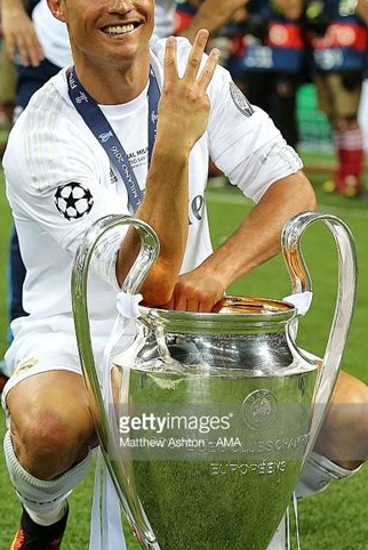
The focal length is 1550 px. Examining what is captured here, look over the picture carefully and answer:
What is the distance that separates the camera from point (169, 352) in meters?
2.94

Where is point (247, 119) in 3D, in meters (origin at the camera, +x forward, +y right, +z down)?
(3.60, 0.15, -0.36)

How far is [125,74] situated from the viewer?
3454mm

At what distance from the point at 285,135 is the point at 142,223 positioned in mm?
10103

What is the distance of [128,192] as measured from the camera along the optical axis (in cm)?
342

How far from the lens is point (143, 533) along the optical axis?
307 centimetres

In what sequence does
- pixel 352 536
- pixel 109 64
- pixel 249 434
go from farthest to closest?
pixel 352 536, pixel 109 64, pixel 249 434

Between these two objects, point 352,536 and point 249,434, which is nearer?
point 249,434

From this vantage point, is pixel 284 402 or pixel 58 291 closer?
pixel 284 402

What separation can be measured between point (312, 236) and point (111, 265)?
7199mm

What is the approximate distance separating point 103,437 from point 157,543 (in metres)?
0.24

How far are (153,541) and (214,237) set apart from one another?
6.70 m

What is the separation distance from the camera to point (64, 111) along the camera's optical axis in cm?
344

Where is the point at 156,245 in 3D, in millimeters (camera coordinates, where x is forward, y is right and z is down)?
(2965, -54, -56)

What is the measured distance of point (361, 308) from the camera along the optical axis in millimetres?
7808

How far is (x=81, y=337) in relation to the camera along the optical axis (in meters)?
2.98

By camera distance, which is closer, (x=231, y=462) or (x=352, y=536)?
(x=231, y=462)

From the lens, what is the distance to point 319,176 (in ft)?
47.6

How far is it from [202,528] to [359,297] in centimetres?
519

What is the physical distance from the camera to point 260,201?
11.6 ft

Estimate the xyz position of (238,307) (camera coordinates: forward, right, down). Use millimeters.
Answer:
(3179, 112, 67)

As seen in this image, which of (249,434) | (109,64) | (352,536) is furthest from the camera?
(352,536)

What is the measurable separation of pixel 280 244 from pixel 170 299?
1.24 ft
